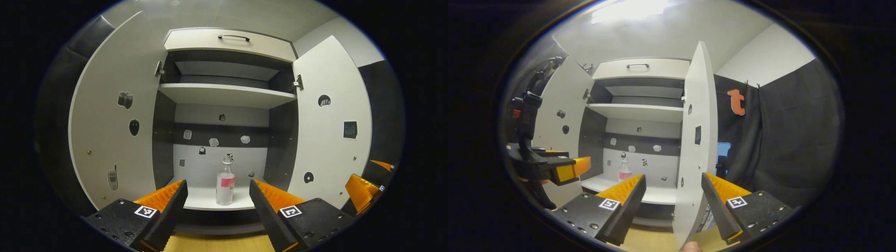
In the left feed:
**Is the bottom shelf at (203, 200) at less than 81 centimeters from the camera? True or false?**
True.

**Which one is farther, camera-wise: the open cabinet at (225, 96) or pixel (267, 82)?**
pixel (267, 82)

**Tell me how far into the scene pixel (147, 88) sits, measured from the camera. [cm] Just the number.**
26.0

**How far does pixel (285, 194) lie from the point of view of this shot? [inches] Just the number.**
3.7

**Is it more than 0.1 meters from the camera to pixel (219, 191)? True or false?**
True.

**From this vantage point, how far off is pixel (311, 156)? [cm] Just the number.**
27.5

